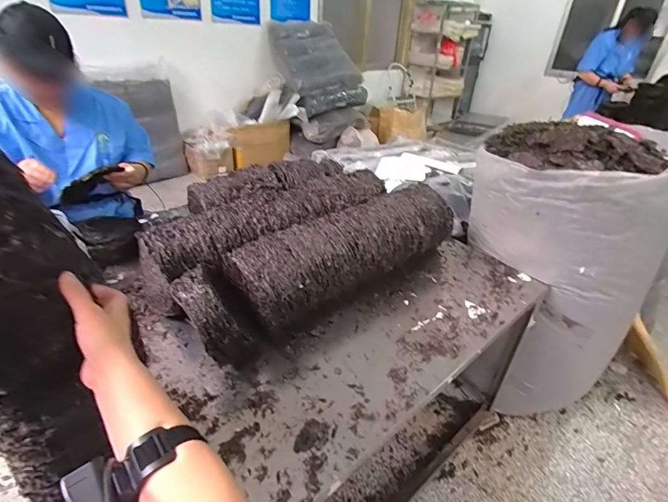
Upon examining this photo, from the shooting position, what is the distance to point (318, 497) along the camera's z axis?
1.952ft

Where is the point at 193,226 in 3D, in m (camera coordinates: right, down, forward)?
(-0.342, -0.060, 0.903)

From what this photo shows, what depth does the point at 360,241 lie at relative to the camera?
94.1 centimetres

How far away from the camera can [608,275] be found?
3.422ft

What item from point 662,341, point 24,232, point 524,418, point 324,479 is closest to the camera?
point 24,232

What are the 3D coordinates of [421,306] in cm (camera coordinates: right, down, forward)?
(24.0, 15.2, 100.5)

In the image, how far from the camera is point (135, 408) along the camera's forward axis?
369 mm

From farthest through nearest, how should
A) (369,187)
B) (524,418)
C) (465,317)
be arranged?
1. (524,418)
2. (369,187)
3. (465,317)

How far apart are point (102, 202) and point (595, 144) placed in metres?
1.552

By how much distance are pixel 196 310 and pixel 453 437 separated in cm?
107.3

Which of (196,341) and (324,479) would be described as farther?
(196,341)

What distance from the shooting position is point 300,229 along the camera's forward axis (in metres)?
0.908

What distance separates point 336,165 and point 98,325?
1.095 metres

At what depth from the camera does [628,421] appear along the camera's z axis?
4.841 ft

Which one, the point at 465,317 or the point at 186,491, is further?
the point at 465,317

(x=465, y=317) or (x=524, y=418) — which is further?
(x=524, y=418)

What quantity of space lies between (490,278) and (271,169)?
2.623 feet

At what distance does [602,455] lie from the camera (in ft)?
4.453

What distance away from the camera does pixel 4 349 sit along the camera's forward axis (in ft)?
1.309

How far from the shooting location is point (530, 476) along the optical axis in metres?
1.281

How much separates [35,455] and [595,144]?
1373mm

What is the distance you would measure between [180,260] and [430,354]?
0.616 m

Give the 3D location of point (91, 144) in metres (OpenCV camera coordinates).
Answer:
(-0.768, -0.336, 1.173)
